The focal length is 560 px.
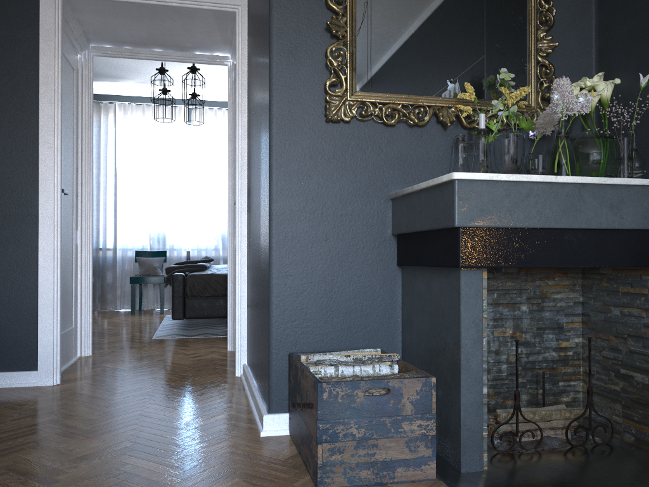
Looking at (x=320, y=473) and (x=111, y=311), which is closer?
(x=320, y=473)

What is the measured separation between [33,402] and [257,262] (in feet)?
4.20

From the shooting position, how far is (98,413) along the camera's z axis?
2528mm

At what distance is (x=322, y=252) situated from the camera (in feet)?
7.54

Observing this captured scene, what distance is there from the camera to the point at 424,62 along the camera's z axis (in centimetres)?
238

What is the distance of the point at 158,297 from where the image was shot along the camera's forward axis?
300 inches

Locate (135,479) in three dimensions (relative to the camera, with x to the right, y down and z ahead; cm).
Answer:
(-60, 72, 178)

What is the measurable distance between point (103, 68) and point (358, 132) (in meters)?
5.59

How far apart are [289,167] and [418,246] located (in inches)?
24.1

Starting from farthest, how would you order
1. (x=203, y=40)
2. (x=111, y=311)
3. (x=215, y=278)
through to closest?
(x=111, y=311), (x=215, y=278), (x=203, y=40)

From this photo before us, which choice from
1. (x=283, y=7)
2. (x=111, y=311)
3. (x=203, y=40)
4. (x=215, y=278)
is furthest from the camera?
(x=111, y=311)

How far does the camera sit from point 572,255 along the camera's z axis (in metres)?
1.88

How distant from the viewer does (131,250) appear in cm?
756

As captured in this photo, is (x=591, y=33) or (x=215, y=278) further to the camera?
(x=215, y=278)

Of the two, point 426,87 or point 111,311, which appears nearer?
point 426,87

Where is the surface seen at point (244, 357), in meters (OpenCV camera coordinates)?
(-0.47, 0.62, 3.32)

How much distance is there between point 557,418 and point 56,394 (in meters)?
2.38

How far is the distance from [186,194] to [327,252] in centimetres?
582

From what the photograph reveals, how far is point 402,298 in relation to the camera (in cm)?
235

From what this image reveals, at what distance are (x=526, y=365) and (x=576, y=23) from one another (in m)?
1.56

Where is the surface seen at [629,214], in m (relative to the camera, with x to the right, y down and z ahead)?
(1.04, -0.13, 1.91)

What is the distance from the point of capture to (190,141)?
8.15 meters

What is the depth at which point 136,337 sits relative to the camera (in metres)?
4.98
